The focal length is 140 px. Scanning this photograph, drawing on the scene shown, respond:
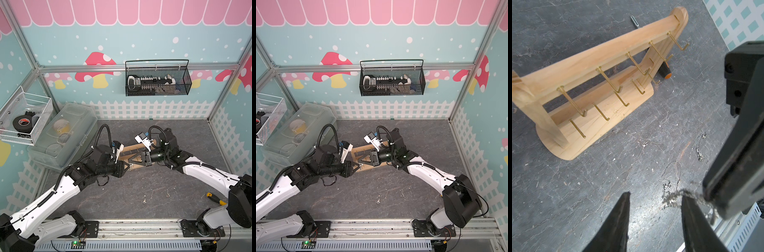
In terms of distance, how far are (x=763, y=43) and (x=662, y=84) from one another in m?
0.31

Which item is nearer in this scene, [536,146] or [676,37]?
[676,37]

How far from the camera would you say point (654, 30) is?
0.18 m

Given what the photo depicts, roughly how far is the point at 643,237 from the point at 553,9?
19.54 inches

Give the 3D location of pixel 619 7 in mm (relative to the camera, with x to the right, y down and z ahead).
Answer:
(-50, -319, 406)

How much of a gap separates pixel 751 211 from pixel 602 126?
47.0 cm

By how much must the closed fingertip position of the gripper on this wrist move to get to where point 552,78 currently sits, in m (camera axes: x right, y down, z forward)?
(-0.080, -0.084, 0.026)

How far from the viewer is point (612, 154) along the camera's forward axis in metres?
0.30

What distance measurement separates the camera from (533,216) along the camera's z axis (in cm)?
24.2

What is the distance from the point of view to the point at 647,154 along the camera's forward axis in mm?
323

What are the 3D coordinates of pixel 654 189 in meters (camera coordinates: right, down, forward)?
(0.039, 0.129, 0.308)

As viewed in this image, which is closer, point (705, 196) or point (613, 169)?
point (705, 196)

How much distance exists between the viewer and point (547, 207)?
25.0cm

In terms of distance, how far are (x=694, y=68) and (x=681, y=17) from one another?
28.9 centimetres

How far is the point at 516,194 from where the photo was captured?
0.24m

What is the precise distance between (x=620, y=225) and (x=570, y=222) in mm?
230

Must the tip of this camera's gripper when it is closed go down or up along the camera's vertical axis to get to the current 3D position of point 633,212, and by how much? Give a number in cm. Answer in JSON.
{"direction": "down", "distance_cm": 11.1}

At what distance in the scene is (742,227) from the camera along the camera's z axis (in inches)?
13.83

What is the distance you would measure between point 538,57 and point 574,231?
1.012ft

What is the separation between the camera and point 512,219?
0.23 m

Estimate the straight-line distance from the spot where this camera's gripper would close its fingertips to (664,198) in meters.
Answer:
0.24

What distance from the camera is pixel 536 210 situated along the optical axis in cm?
24.5

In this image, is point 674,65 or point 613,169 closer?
point 613,169

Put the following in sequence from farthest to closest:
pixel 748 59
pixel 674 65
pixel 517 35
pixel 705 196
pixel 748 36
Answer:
pixel 748 36
pixel 674 65
pixel 517 35
pixel 748 59
pixel 705 196

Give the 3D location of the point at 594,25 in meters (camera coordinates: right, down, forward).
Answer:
(-0.107, -0.237, 0.365)

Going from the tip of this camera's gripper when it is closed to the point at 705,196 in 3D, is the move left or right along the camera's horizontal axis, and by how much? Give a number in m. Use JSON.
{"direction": "right", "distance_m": 0.016}

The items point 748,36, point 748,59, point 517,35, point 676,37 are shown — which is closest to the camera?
point 748,59
